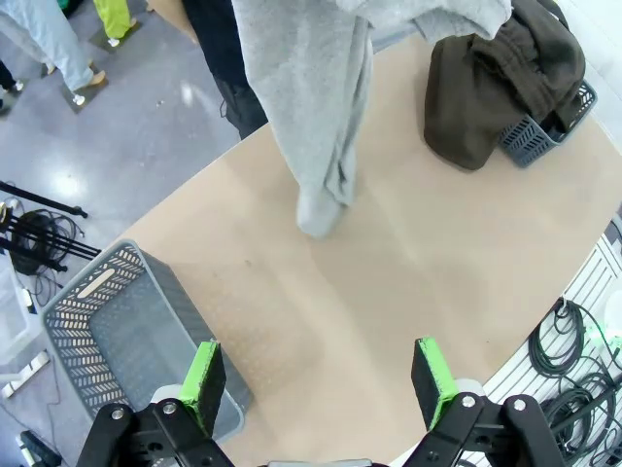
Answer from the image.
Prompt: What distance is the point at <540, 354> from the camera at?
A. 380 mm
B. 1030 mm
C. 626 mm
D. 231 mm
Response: C

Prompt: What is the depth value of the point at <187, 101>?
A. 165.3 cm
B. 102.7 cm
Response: A

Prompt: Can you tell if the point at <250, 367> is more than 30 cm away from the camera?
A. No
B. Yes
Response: B

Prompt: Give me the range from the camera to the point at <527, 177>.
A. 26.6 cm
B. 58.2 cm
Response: B

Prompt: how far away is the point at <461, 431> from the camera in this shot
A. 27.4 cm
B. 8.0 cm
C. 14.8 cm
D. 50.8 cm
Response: B

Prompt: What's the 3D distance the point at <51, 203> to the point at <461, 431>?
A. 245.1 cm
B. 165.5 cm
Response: B

